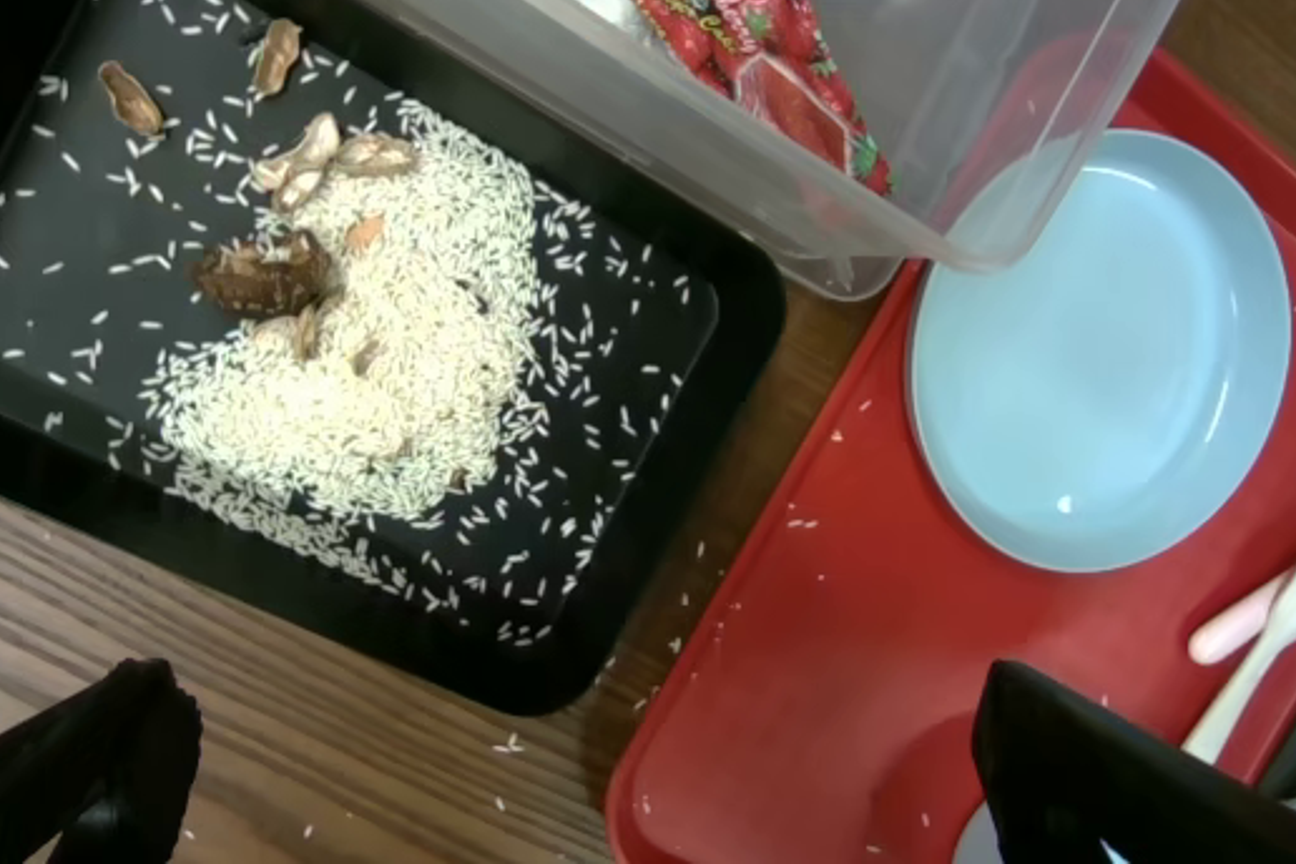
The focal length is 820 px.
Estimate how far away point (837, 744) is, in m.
0.36
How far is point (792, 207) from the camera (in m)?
0.26
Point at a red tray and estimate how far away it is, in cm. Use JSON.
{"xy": [837, 616], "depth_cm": 35.3}
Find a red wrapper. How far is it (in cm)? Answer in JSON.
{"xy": [749, 51], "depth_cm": 28.4}
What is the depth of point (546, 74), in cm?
25.3
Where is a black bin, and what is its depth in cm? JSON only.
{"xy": [611, 563], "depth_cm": 31.9}
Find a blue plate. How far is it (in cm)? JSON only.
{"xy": [1101, 350], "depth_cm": 36.1}
